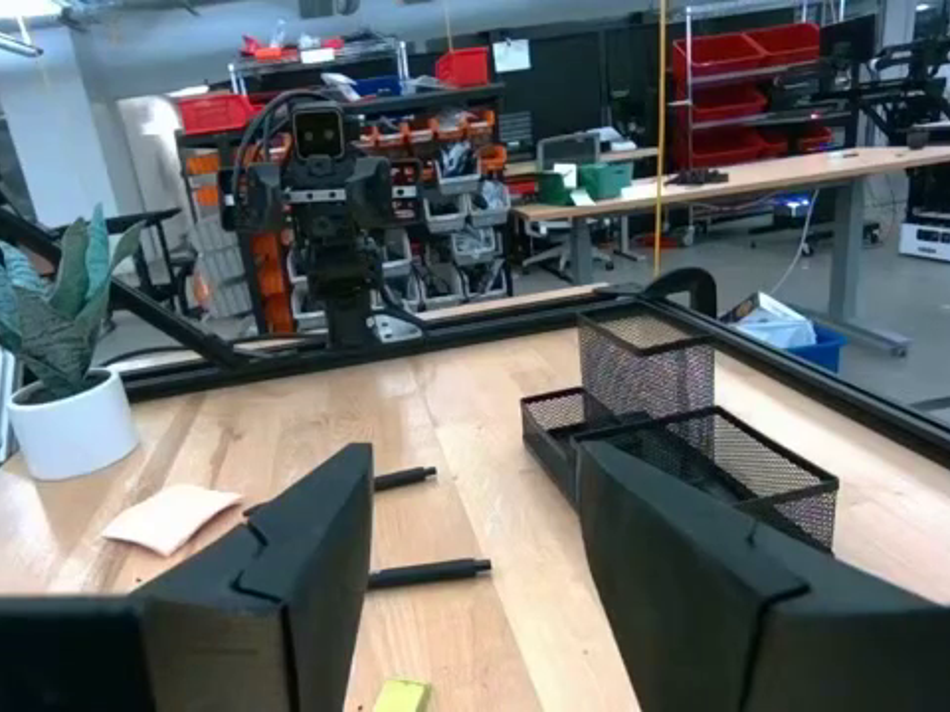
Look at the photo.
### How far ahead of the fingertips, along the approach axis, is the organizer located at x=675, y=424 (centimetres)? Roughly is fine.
28cm

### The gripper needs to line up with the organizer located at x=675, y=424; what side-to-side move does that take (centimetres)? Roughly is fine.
Right: 16cm

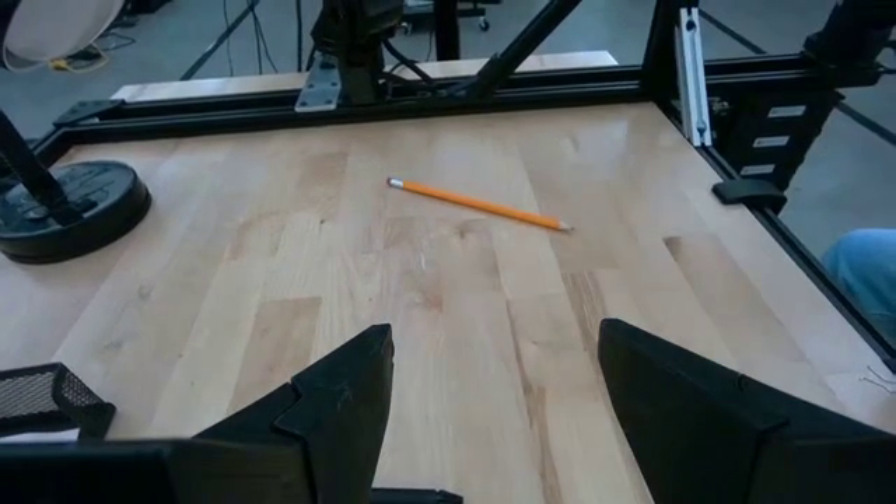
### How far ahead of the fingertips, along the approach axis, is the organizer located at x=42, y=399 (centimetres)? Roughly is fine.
12cm

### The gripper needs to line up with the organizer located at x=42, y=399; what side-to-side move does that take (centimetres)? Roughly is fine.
Left: 25cm

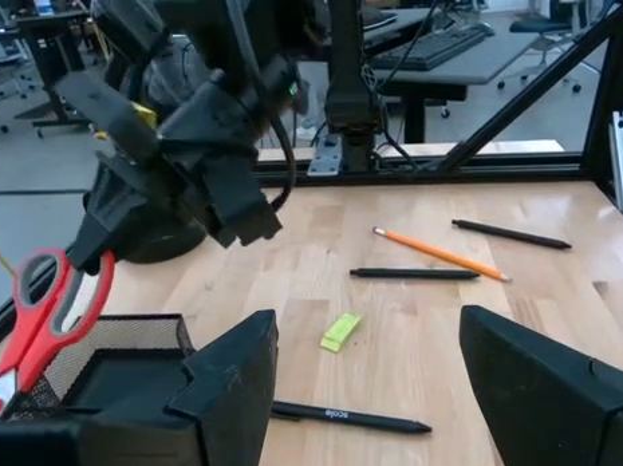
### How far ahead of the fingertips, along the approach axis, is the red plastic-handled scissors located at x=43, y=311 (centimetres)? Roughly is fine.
16cm

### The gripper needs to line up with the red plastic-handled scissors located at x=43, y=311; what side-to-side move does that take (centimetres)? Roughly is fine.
Left: 20cm

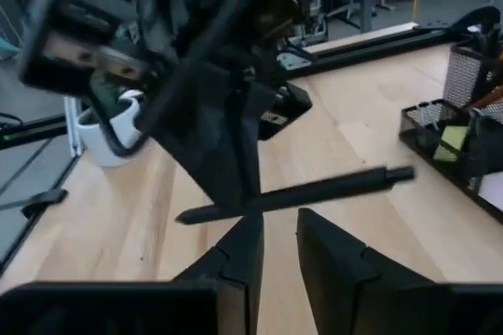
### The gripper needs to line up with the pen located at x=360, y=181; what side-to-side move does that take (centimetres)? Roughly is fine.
Right: 3cm

